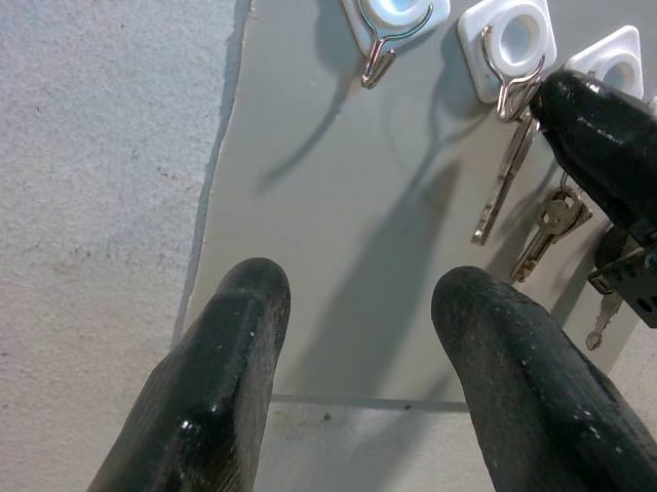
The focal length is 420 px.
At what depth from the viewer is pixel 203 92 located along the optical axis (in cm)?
16.2

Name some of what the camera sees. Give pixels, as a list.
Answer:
- keys (506,183)

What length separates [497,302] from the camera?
7.9 centimetres

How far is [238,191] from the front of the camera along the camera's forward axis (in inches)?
7.06

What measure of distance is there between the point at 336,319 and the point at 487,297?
0.461 ft

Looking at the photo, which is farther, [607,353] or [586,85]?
[607,353]

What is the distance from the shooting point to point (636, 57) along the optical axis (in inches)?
7.76

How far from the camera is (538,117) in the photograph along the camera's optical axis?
0.570 feet

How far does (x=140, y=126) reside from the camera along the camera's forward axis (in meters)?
0.162

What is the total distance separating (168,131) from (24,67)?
0.050 metres

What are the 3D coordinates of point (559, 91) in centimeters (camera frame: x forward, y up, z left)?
(16.1, 6.0, -9.0)

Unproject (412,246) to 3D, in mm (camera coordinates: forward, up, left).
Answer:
(210, 0, -41)

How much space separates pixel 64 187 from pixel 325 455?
0.208m

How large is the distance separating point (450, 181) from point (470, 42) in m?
0.061

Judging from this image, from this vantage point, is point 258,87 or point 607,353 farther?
point 607,353

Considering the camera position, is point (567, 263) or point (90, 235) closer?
point (90, 235)

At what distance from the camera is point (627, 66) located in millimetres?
197

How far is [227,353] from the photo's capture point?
0.204ft
